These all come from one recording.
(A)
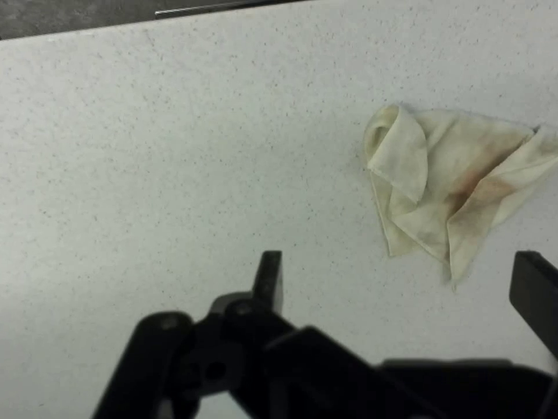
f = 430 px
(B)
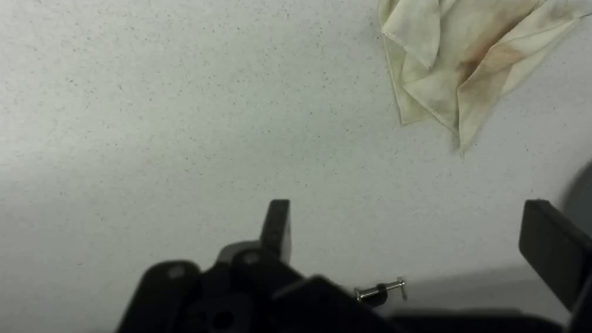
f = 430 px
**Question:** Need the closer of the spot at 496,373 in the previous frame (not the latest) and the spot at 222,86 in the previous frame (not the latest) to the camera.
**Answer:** the spot at 496,373 in the previous frame (not the latest)

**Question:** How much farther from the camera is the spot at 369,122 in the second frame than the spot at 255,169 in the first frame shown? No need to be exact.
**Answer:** 7 centimeters

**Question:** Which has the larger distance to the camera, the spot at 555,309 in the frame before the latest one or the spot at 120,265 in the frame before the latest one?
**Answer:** the spot at 120,265 in the frame before the latest one

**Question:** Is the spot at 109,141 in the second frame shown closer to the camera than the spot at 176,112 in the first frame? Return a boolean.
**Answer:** false

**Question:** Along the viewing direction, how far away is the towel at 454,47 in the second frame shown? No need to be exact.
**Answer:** 48 centimeters

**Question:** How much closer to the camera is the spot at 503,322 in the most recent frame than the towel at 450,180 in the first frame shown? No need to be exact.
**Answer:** 38 centimeters

